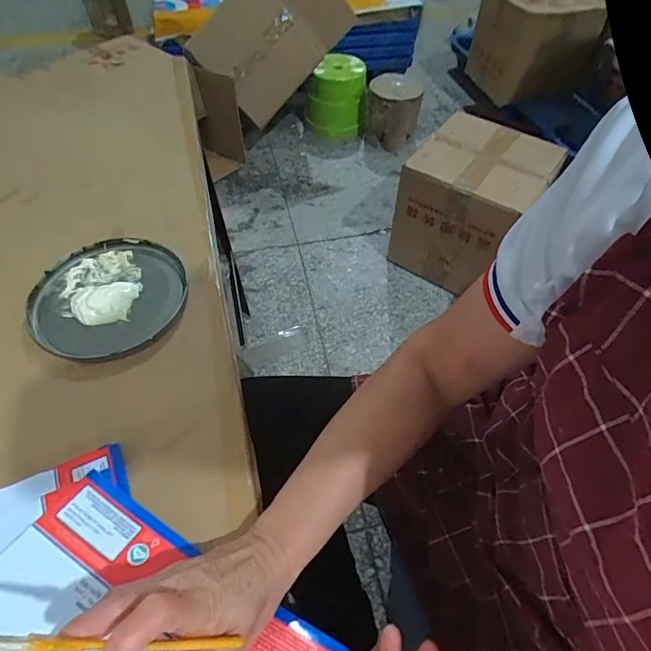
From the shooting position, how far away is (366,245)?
1647mm

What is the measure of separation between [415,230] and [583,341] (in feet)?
4.00

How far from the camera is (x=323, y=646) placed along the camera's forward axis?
307mm

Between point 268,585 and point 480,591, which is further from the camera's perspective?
point 480,591

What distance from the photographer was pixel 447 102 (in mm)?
2270

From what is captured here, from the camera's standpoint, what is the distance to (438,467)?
435mm

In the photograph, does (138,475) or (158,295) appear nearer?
(138,475)

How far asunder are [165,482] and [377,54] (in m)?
2.30

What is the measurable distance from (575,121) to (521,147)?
0.69 meters

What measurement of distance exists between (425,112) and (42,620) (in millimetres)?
2367

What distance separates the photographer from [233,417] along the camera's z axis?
1.404 ft

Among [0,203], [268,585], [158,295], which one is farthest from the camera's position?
[0,203]

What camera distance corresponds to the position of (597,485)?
21.4 centimetres

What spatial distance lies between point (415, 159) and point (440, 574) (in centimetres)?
108.2

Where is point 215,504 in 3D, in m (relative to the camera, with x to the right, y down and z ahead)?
(-0.093, 0.152, 0.372)

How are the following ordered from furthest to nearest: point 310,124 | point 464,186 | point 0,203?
point 310,124, point 464,186, point 0,203

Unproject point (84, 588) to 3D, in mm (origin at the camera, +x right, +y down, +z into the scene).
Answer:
(-172, 188, 313)

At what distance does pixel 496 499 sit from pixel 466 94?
250.7cm

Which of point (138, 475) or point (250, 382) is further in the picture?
point (250, 382)

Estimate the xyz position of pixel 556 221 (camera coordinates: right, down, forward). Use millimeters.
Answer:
(133, -60, 252)

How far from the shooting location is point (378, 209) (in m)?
1.75

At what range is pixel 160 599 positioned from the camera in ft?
0.78

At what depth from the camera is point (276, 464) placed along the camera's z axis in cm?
56.8
